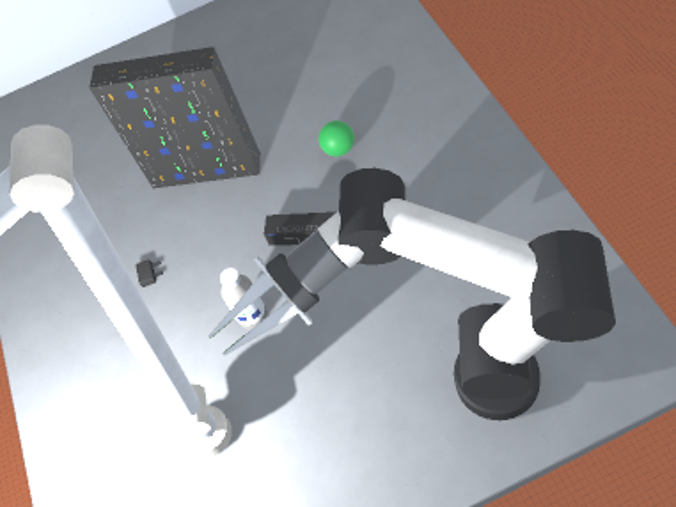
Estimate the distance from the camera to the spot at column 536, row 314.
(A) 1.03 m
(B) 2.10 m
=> A
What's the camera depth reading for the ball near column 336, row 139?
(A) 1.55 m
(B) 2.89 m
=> A
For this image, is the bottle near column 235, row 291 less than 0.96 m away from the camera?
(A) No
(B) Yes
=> A
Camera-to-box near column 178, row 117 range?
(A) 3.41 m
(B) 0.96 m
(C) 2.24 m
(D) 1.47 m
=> D
